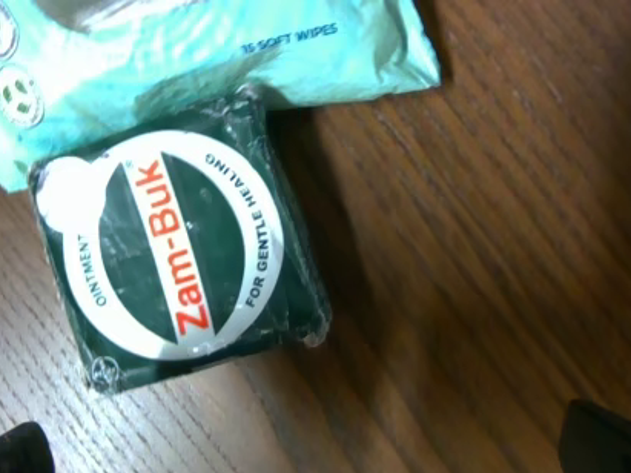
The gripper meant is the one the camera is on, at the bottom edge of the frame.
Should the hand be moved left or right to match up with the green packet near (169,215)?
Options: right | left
left
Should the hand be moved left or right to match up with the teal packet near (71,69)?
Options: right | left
left
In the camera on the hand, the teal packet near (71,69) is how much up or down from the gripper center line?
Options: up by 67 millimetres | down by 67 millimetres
up by 67 millimetres
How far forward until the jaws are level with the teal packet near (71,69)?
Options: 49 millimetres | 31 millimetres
49 millimetres
